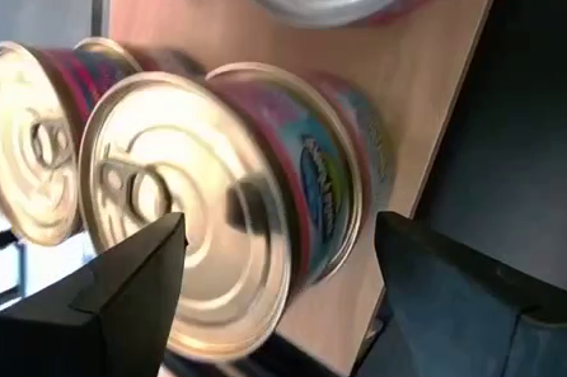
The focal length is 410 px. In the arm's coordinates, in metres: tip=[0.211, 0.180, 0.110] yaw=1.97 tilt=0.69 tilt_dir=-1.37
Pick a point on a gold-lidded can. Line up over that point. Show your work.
Gold-lidded can: pixel (219, 215)
Going straight down, the gripper lands at: (291, 230)
Gap right in the image ~ -0.019 m
Gap up in the image ~ 0.003 m
Image right, in the arm's axes = (cos(yaw), sin(yaw)) = (cos(1.97), sin(1.97)) = (-0.389, 0.921)
Image up, in the arm's axes = (-sin(yaw), cos(yaw)) = (-0.921, -0.389)
Move = gap right * image right + gap up * image up = -0.019 * (-0.389, 0.921) + 0.003 * (-0.921, -0.389) = (0.005, -0.019) m
Goal = tip + move = (0.211, 0.180) + (0.005, -0.019) = (0.216, 0.161) m
Length of the move = sqrt(0.005**2 + (-0.019)**2) = 0.01965 m
Lined up to begin with (within 0.02 m)? 0.01965 < 0.02, so yes
